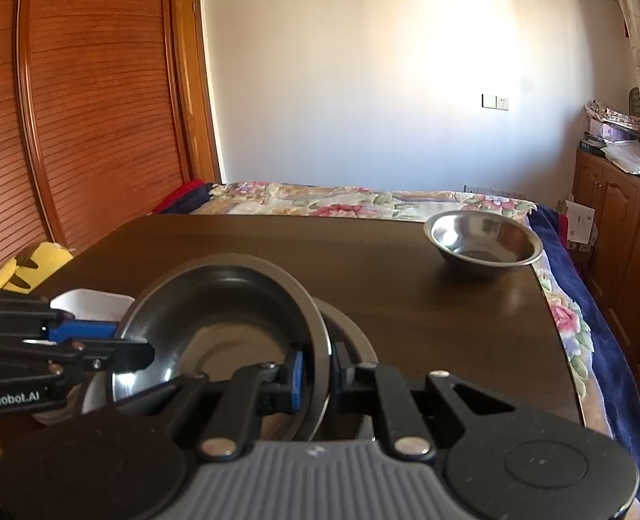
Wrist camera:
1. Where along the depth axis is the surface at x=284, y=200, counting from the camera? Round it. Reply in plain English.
Close to 1.4 metres.
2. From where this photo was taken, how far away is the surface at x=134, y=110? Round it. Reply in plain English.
Its depth is about 1.0 metres.
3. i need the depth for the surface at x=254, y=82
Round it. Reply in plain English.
2.0 metres.
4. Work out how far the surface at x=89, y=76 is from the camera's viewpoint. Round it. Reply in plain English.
It's about 0.8 metres away.
